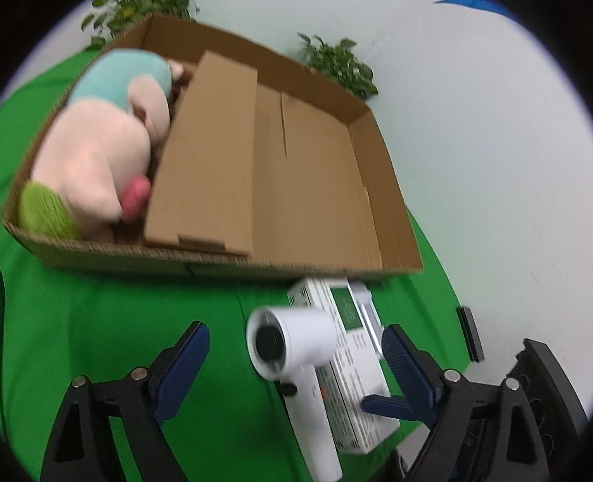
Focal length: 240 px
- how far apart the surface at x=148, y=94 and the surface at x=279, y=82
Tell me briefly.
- Straight line: 30.0 centimetres.
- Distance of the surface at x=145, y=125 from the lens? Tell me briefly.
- 12.9 centimetres from the camera.
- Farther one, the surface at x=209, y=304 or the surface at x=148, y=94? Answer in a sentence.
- The surface at x=209, y=304 is further away.
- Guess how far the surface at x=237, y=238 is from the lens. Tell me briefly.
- Approximately 16.5 centimetres.
